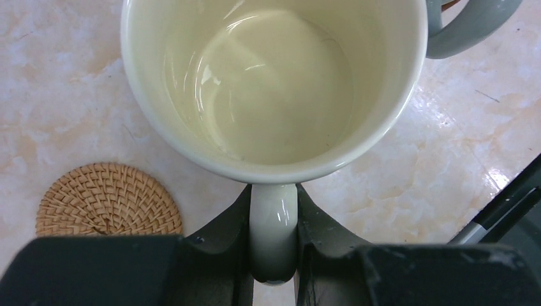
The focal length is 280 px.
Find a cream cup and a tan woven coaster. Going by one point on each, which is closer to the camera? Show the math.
Cream cup: pixel (274, 83), depth ≈ 14.0 cm
Tan woven coaster: pixel (109, 199), depth ≈ 18.8 cm
Comparison: 14.0 < 18.8
Closer: cream cup
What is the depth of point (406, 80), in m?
0.087
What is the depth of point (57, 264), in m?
0.031
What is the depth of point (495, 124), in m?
0.196
